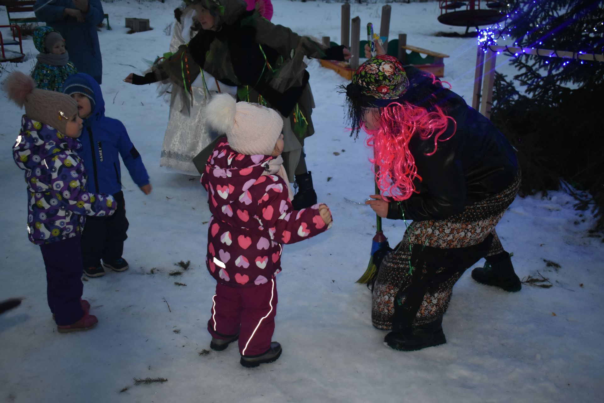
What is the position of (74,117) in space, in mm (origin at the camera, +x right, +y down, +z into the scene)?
(-1236, -457, 2643)

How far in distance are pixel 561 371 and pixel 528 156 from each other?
2.88 metres

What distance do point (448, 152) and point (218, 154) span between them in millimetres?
1112

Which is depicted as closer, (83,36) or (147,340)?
(147,340)

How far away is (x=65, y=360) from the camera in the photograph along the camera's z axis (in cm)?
271

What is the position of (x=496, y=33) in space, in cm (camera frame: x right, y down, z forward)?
(191, -164, 478)

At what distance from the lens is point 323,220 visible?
2291mm

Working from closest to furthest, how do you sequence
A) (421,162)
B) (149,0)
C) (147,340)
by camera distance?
(421,162)
(147,340)
(149,0)

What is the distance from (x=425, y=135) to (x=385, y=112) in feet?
0.72

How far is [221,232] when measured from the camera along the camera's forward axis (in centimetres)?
245

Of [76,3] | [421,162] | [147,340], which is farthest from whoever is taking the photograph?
[76,3]

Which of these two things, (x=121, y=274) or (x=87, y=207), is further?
(x=121, y=274)

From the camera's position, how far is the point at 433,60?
32.2ft

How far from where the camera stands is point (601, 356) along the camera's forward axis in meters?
2.78

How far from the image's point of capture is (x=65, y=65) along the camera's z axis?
188 inches

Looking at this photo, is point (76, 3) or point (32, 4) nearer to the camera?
point (76, 3)

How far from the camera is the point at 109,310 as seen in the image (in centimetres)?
318

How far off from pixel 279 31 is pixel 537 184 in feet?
9.89

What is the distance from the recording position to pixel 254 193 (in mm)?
2305

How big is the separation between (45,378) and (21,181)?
3389mm

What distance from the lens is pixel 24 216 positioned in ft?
14.6

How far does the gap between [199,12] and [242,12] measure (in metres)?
0.35

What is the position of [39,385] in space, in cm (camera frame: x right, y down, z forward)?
(-136, 95, 252)
